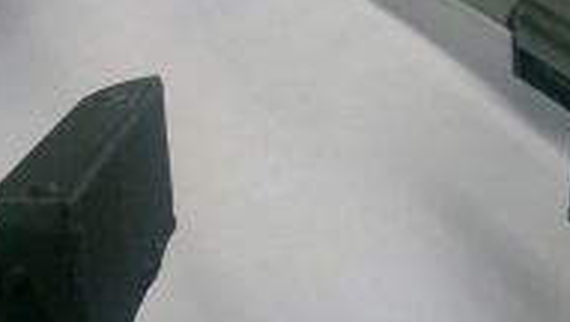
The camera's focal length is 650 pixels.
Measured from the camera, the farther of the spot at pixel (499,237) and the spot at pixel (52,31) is the spot at pixel (52,31).
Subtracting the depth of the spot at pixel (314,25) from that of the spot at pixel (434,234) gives -5 centimetres.
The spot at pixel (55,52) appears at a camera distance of 26 centimetres.
